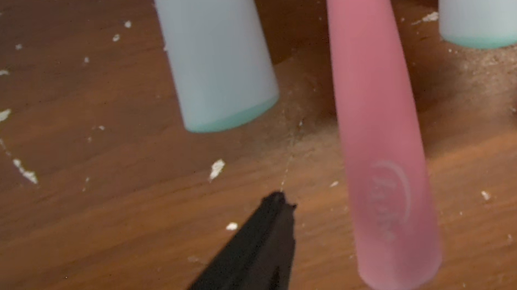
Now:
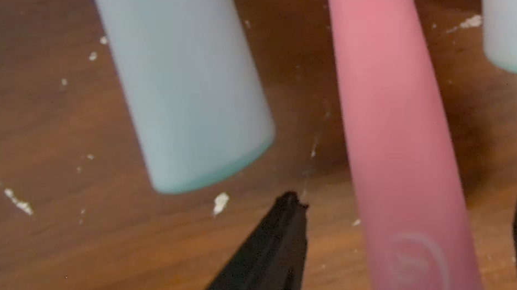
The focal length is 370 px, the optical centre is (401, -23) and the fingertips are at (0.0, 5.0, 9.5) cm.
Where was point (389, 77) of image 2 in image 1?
[370, 47]
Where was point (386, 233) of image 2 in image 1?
[366, 162]
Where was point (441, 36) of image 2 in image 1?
[408, 27]
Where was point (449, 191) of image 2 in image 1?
[412, 134]
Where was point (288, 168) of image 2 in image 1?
[277, 137]
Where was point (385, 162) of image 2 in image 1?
[365, 109]
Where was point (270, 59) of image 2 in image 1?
[273, 41]
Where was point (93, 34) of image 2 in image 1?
[118, 19]
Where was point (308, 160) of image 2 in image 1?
[296, 128]
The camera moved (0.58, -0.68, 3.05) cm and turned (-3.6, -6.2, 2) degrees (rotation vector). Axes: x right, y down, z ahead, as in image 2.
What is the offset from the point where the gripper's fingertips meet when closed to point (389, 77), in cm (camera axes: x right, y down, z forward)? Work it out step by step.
Match in image 1: (370, 47)
Lens distortion: small
Corrected for the turn = (370, 47) rotated by (3.6, 6.2, -2) degrees = (412, 23)
Disparity in y = 23 - 77 = -54 px
Pixels from centre = 23 - (-23) = 46 px
Depth = (focal length * move down - pixels from centre * move ahead) / disparity = (370 * (-0.68) - 46 * 3.05) / (-54) = (-251.6 - 140.3) / (-54) = -391.9 / (-54) = 7.3 cm
Right of the camera ~ -0.2 cm
Down from the camera ~ 1.8 cm
From the fingertips = (right, down, depth) - fingertips = (-0.2, 1.8, 7.3) - (0.0, 5.0, 9.5) = (-0.2, -3.2, -2.2) cm
Between the fingers? no
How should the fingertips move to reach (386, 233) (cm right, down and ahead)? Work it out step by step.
Match in image 1: (366, 162)
Lens distortion: small
Corrected for the turn = (366, 162) rotated by (3.6, 6.2, -2) degrees = (412, 134)
Disparity in y = 134 - 233 = -99 px
Pixels from centre = 134 - (-23) = 157 px
Depth = (focal length * move down - pixels from centre * move ahead) / disparity = (370 * (-0.68) - 157 * 3.05) / (-99) = (-251.6 - 478.85) / (-99) = -730.45 / (-99) = 7.4 cm
Right of the camera ~ -0.3 cm
Down from the camera ~ 4.8 cm
From the fingertips = (right, down, depth) - fingertips = (-0.3, 4.8, 7.4) - (0.0, 5.0, 9.5) = (-0.3, -0.2, -2.1) cm
Between the fingers? maybe
